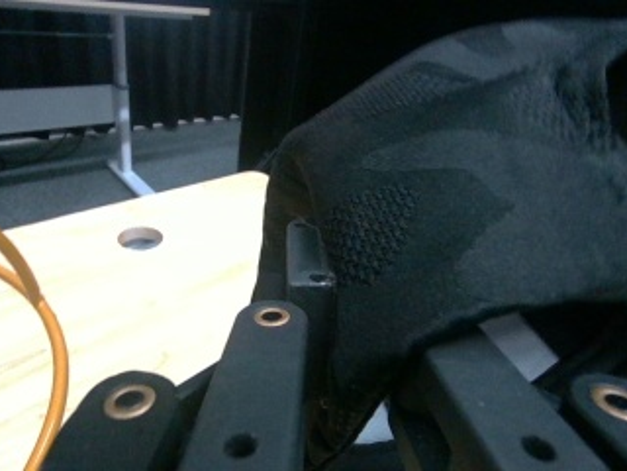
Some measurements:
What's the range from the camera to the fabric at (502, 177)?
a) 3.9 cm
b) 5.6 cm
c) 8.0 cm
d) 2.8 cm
c
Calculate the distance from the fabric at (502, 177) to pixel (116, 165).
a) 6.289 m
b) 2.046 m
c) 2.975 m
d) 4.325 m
b
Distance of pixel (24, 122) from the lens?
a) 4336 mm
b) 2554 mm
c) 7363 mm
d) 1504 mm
d
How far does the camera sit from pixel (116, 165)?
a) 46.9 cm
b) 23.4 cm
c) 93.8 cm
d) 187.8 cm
d
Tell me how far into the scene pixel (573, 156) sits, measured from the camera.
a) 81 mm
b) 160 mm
a
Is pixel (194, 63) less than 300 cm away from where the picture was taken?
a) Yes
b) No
a
